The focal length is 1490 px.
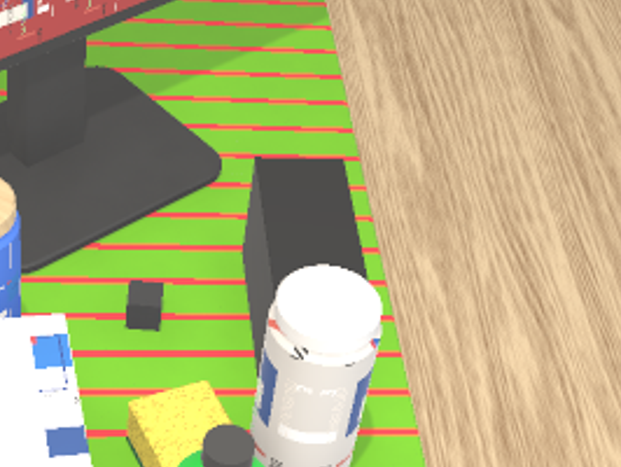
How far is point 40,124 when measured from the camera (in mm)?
1152

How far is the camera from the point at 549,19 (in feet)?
8.94

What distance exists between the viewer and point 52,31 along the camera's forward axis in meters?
1.09

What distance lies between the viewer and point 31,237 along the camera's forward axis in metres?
1.11

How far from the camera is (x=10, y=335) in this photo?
0.95 m

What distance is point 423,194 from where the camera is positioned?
232.1 cm

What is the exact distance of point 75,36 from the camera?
3.642ft

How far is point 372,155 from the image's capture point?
7.796 feet

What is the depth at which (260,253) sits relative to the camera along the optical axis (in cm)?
104.6
